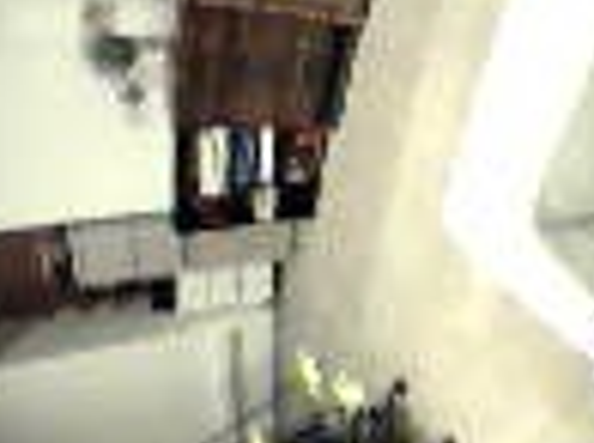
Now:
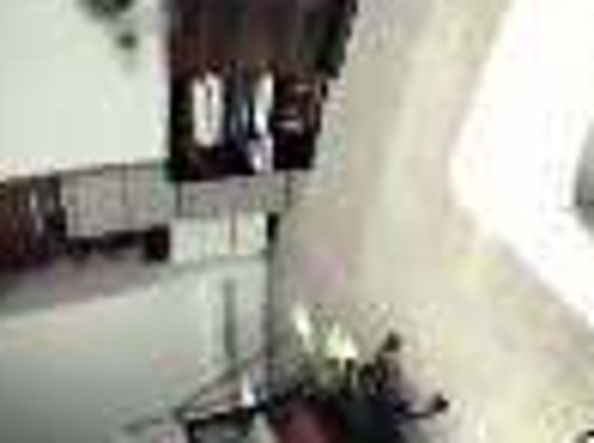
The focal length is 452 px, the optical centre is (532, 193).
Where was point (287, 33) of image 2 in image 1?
[288, 85]
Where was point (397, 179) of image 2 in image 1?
[398, 224]
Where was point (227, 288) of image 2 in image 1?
[234, 337]
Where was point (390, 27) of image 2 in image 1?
[388, 78]
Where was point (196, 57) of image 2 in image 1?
[202, 110]
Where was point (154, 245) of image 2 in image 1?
[161, 295]
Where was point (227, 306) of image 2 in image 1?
[234, 355]
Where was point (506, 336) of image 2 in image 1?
[510, 375]
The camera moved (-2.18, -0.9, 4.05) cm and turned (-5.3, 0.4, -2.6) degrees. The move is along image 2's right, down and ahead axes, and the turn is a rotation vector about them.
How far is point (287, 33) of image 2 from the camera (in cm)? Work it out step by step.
Same point in image 1: (288, 85)
Lens distortion: too large to triangulate
Depth by eye ≈ 189.8 cm
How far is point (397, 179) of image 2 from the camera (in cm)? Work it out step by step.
Same point in image 1: (398, 224)
Lens distortion: small
With the camera's turn undone = (398, 224) rotated by (5.3, -0.4, 2.6) degrees = (394, 176)
Disparity in x = 394 − 397 = -3 px, too small to triangulate
Depth by eye ≈ 191.5 cm
